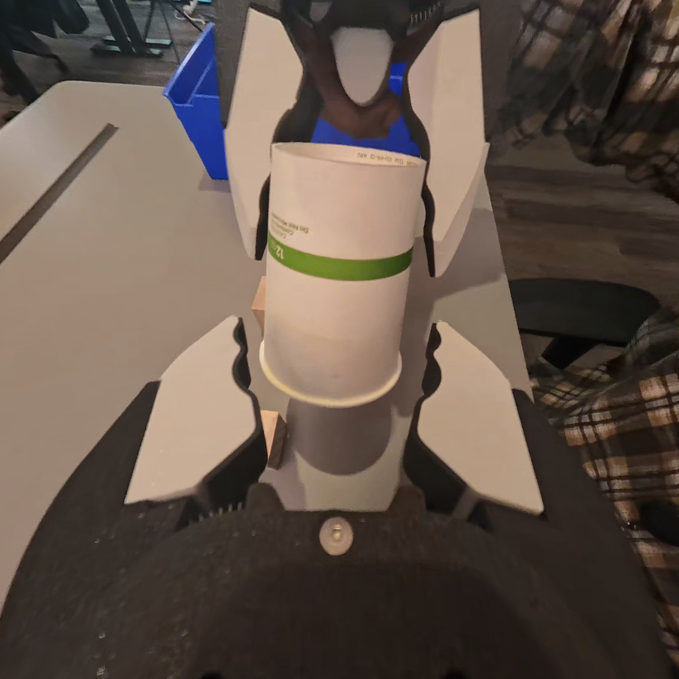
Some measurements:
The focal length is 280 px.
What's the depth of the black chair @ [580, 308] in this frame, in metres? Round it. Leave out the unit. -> 0.36
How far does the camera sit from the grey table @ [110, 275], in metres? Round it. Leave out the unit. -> 0.32
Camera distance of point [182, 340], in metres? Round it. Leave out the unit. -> 0.28
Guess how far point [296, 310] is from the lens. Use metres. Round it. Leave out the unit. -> 0.12
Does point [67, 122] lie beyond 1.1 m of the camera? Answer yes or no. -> No.
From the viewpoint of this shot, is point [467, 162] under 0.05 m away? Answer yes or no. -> No.
